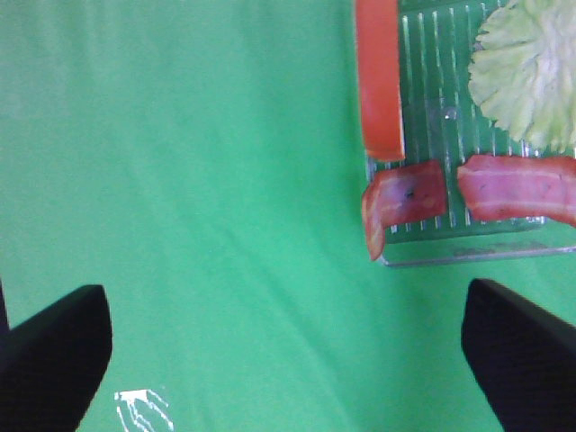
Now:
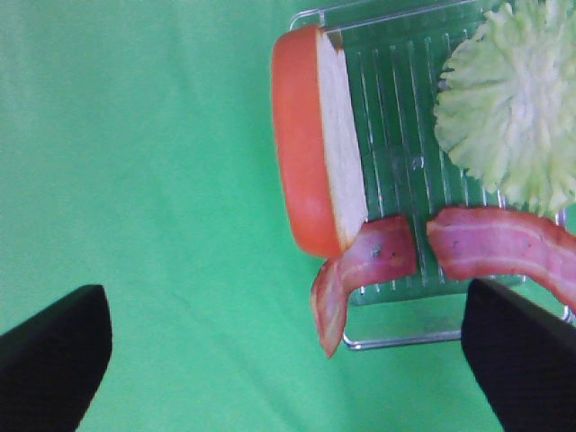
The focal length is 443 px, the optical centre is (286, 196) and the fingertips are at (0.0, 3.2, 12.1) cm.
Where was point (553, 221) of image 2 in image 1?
[572, 157]
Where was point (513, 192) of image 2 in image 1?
[536, 138]
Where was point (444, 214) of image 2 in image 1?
[473, 160]
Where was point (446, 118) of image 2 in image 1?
[480, 74]
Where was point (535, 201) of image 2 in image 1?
[556, 141]
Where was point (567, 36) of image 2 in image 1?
out of view
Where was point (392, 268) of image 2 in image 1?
[424, 208]
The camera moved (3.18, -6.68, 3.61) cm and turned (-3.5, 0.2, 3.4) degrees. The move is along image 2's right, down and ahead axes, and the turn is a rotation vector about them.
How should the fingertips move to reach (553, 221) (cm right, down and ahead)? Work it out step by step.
Match in image 1: (572, 157)
Lens distortion: small
Corrected for the turn = (572, 157) rotated by (3.5, -0.2, -3.4) degrees = (569, 113)
Parallax in y = 113 − 221 = -108 px
Pixels from centre = 113 − 196 = -83 px
Depth = (focal length × move down − pixels from centre × move ahead) ÷ parallax = (443 × (-6.68) − (-83) × 3.61) ÷ (-108) = (-2959.24 − (-299.63)) ÷ (-108) = -2659.61 ÷ (-108) = 24.6 cm
Right of the camera = (x − centre x) × depth ÷ focal length = (553 − 286) × 24.6 ÷ 443 = 14.8 cm
Down from the camera = (y − centre y) × depth ÷ focal length = (221 − 196) × 24.6 ÷ 443 = 1.4 cm
From the fingertips = (right, down, depth) − fingertips = (14.8, 1.4, 24.6) − (0.0, 3.2, 12.1) = (14.8, -1.8, 12.5) cm
Would closing now pinch that exact spot? no
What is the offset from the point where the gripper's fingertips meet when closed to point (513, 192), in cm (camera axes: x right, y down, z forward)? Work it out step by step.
Match in image 1: (536, 138)
Lens distortion: small
Corrected for the turn = (536, 138) rotated by (3.5, -0.2, -3.4) degrees = (532, 95)
Parallax in y = 95 − 192 = -97 px
Pixels from centre = 95 − 196 = -101 px
Depth = (focal length × move down − pixels from centre × move ahead) ÷ parallax = (443 × (-6.68) − (-101) × 3.61) ÷ (-97) = (-2959.24 − (-364.61)) ÷ (-97) = -2594.63 ÷ (-97) = 26.7 cm
Right of the camera = (x − centre x) × depth ÷ focal length = (513 − 286) × 26.7 ÷ 443 = 13.7 cm
Down from the camera = (y − centre y) × depth ÷ focal length = (192 − 196) × 26.7 ÷ 443 = -0.2 cm
From the fingertips = (right, down, depth) − fingertips = (13.7, -0.2, 26.7) − (0.0, 3.2, 12.1) = (13.7, -3.4, 14.6) cm
Would closing now pinch that exact spot? no
